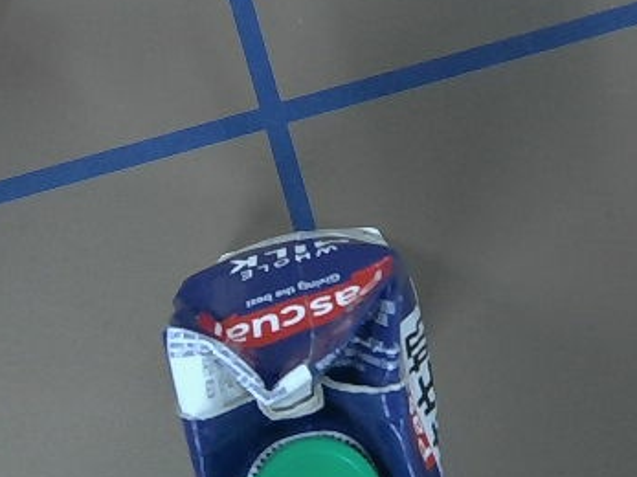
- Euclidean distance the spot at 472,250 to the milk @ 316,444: 0.21 metres.
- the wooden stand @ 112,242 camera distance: Wooden stand not visible.
